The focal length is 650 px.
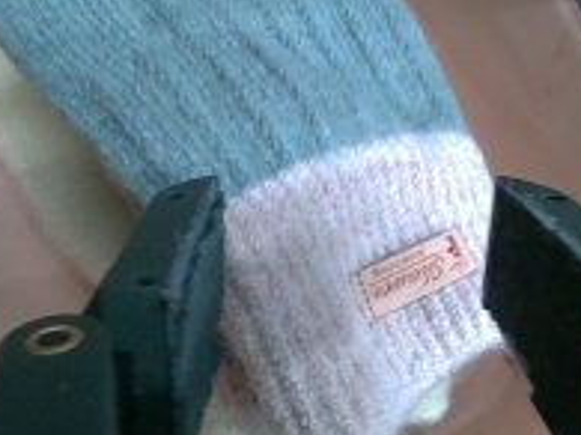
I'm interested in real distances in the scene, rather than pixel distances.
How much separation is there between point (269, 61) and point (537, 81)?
0.098 metres

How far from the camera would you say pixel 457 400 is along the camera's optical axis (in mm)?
222

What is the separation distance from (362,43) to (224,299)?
0.079 meters

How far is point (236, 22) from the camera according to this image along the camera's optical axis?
0.144 metres

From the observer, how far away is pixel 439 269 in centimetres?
13.3

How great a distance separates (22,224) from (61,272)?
0.057ft

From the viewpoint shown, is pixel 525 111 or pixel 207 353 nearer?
pixel 207 353

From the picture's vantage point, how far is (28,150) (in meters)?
0.186

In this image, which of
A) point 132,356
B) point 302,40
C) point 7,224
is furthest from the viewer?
point 7,224

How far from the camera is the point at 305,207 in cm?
12.7

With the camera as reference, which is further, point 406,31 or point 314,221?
point 406,31

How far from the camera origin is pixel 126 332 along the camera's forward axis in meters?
0.071

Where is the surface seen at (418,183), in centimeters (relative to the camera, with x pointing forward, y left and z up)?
(13.8, -2.8, 0.7)

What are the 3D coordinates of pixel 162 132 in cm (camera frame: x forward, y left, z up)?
(12.3, 2.4, 1.6)

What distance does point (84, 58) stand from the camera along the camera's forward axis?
127 millimetres

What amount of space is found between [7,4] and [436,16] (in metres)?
0.144

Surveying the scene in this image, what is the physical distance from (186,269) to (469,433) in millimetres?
171

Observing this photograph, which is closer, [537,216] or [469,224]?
[537,216]

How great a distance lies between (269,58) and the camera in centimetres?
14.0

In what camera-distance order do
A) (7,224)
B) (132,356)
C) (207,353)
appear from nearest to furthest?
(132,356)
(207,353)
(7,224)

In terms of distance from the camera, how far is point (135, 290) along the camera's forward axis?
71mm

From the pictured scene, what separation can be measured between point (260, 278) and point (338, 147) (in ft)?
0.108

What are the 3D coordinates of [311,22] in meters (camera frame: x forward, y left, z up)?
(0.156, -0.005, 0.048)
